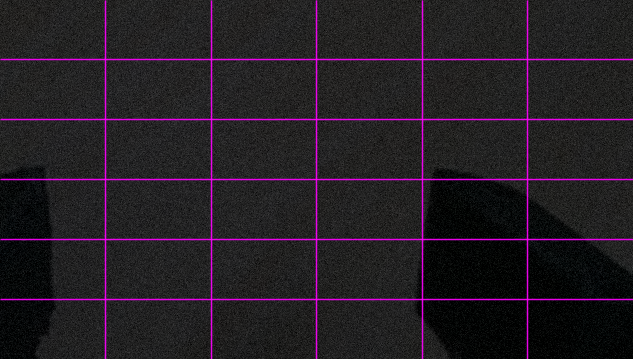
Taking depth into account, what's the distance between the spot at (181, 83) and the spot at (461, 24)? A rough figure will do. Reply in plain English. They're about 0.10 m apart.
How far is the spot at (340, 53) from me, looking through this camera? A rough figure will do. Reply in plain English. 0.22 m, roughly.
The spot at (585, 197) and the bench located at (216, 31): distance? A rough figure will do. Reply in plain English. 0.11 m
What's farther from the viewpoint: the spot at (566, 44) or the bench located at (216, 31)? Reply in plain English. The spot at (566, 44) is the farther one.
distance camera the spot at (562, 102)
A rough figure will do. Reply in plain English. Maybe 0.23 m.
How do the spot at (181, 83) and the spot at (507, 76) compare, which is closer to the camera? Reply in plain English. The spot at (181, 83), by the look of it.
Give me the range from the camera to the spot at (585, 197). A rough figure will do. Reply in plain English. Around 0.21 m.
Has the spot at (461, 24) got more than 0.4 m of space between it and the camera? No.
